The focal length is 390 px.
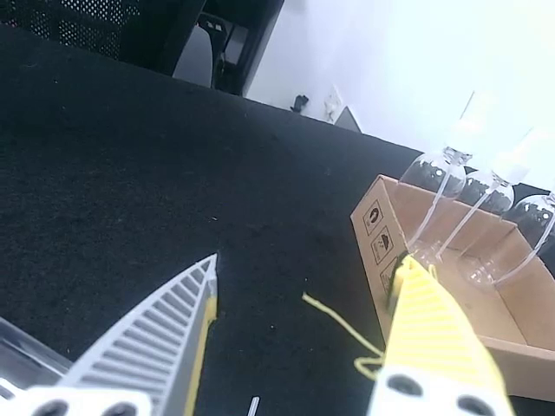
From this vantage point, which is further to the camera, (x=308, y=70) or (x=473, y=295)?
(x=308, y=70)

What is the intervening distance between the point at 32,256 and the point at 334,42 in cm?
160.5

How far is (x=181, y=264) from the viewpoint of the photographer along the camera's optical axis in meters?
0.263

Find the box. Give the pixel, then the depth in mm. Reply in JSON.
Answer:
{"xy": [377, 238], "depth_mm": 325}

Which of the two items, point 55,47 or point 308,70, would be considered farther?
point 308,70

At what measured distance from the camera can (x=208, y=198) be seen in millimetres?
324

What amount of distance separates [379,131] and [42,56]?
1088 millimetres

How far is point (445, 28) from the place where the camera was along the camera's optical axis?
3.460ft

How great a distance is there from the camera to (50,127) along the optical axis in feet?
1.036

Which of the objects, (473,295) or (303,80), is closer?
(473,295)

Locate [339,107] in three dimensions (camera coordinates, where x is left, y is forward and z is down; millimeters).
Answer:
(-286, 1554, -373)

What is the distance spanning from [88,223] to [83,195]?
27 millimetres

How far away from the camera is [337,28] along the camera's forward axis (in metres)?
1.585

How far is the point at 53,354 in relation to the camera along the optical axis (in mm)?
192

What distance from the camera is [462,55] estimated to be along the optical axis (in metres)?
1.002

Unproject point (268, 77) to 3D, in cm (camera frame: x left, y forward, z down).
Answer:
(-0.6, 173.3, -54.9)

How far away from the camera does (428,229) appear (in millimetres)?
356

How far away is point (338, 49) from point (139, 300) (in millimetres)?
1565
